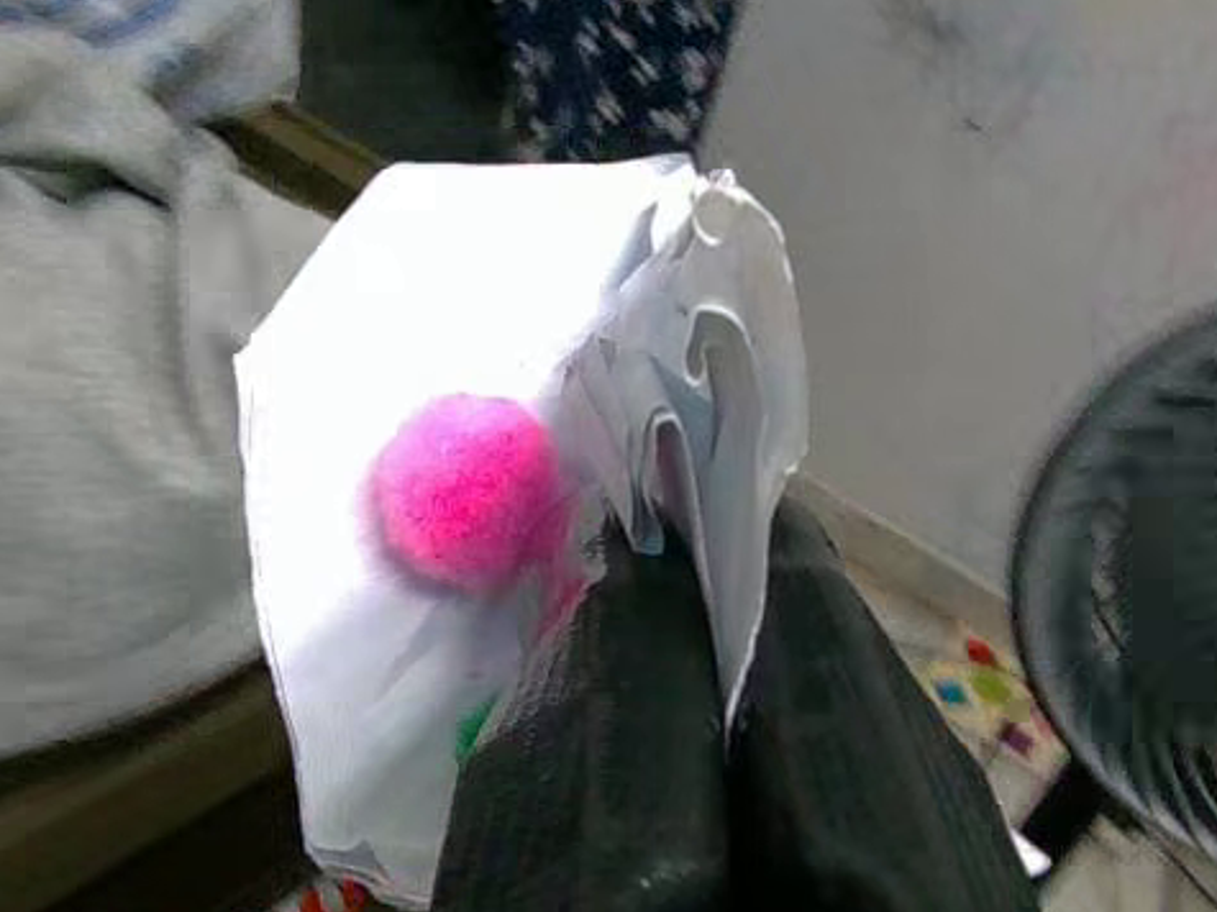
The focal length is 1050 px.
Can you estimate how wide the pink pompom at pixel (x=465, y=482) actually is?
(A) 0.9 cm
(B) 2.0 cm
(B)
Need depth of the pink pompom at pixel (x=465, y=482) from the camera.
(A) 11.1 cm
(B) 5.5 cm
(A)
